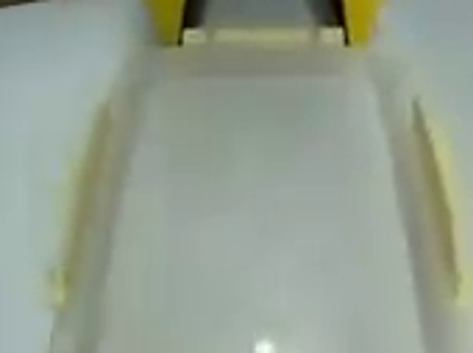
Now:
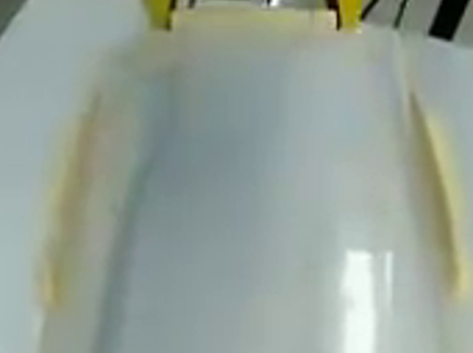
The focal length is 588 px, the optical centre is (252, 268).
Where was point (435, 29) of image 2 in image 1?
out of view
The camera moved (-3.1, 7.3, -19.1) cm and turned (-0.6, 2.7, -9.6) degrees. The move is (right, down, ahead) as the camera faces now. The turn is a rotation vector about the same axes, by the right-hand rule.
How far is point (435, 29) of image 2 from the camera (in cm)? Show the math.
In image 1: out of view, so can't triangulate
Depth ~ 73.9 cm
